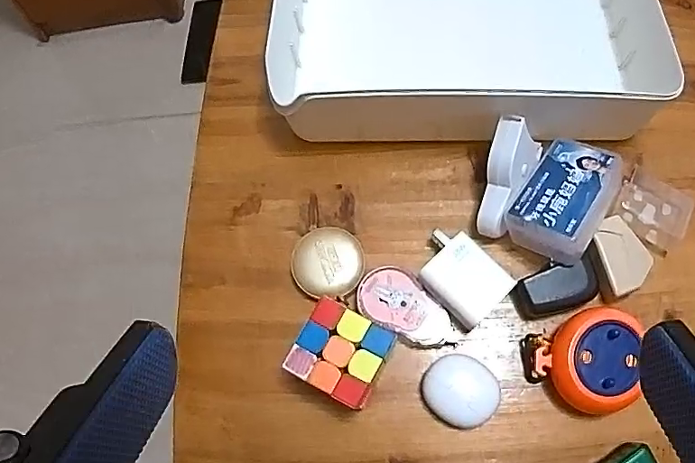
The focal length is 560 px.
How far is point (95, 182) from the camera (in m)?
1.130
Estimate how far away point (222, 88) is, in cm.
46.4
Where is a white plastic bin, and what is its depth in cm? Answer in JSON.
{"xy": [433, 5], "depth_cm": 50.2}
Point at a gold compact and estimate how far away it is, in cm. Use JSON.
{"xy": [328, 263], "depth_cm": 38.7}
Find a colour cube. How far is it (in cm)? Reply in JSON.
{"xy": [338, 352], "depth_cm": 32.6}
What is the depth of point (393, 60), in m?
0.474
